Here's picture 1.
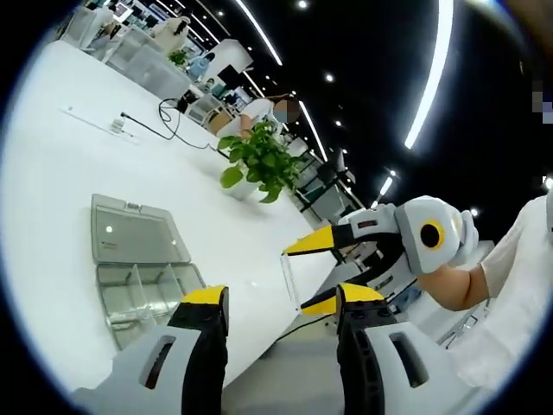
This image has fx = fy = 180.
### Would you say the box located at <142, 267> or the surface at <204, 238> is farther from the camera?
surface at <204, 238>

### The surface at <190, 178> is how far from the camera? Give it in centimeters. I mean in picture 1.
52.1

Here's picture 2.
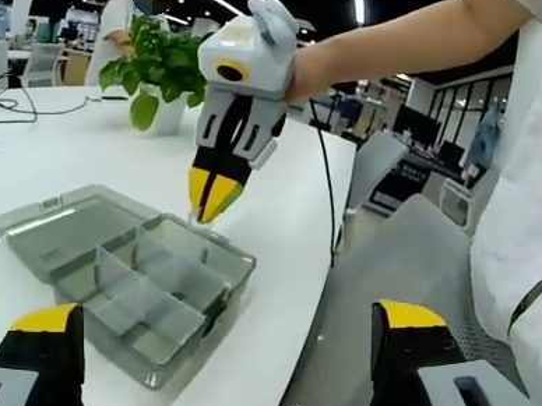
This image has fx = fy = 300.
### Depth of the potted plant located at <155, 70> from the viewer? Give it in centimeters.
60.9

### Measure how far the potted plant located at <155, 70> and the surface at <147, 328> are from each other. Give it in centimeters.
59.9

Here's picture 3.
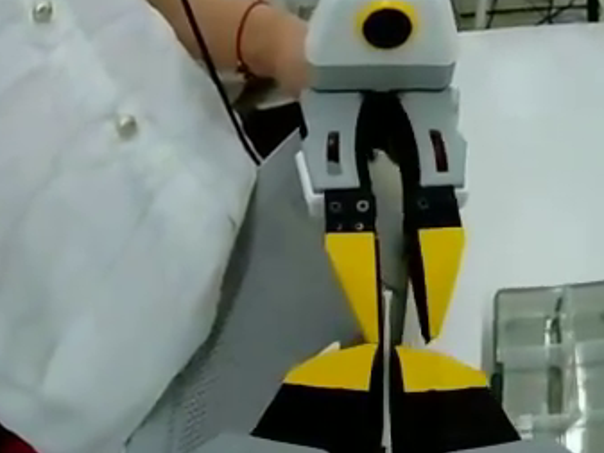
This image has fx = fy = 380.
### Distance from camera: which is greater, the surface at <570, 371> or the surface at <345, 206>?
surface at <570, 371>

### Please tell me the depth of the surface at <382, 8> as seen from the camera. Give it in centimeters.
14.0

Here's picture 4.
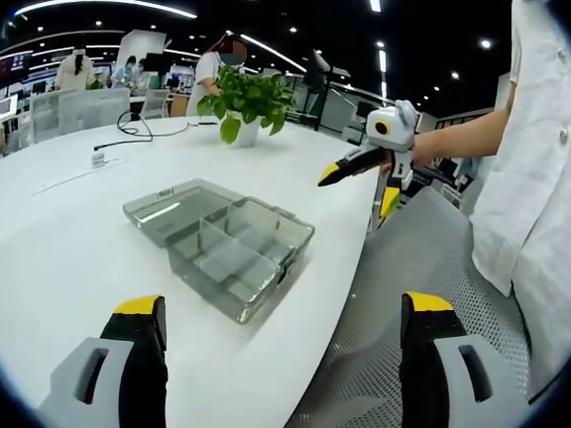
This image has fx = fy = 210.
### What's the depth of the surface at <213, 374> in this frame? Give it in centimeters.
13.2

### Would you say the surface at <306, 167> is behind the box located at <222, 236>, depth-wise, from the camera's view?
yes

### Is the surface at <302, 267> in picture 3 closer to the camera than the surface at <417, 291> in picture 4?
no

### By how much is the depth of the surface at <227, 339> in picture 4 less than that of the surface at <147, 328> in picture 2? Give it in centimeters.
5.5

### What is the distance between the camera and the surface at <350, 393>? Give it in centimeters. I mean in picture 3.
8.4

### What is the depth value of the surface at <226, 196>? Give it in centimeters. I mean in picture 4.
33.9

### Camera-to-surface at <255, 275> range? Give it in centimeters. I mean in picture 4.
22.3

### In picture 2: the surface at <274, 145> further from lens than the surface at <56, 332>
yes

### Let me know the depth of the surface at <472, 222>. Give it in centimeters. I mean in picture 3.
37.1

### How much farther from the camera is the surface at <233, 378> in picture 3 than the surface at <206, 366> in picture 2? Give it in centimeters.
3.4

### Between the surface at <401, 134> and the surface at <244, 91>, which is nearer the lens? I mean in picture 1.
surface at <401, 134>

